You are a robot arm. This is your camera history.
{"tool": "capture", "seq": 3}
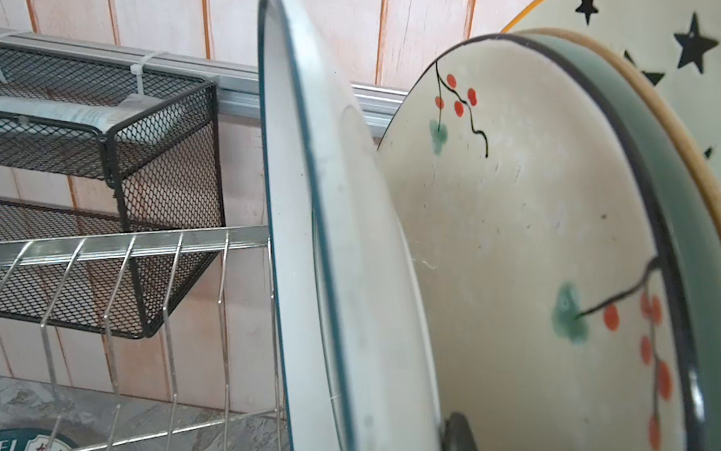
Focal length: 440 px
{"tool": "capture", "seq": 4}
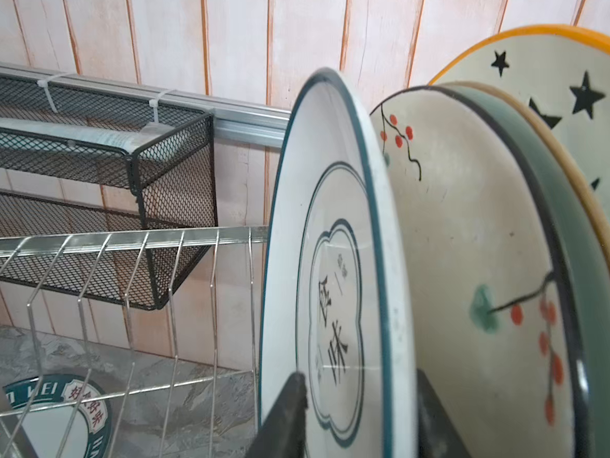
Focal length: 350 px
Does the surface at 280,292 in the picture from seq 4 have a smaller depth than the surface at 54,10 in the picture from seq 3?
yes
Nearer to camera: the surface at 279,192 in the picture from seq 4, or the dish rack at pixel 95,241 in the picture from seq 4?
the surface at 279,192 in the picture from seq 4
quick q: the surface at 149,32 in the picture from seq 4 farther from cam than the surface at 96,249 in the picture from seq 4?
yes
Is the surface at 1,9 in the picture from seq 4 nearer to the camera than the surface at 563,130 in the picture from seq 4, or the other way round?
the surface at 563,130 in the picture from seq 4
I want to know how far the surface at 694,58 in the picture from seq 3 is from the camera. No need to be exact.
0.11 meters
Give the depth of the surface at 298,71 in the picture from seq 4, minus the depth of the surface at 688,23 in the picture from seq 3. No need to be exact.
0.25 meters
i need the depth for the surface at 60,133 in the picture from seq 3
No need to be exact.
0.26 meters
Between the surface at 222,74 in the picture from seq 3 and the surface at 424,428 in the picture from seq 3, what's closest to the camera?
the surface at 424,428 in the picture from seq 3
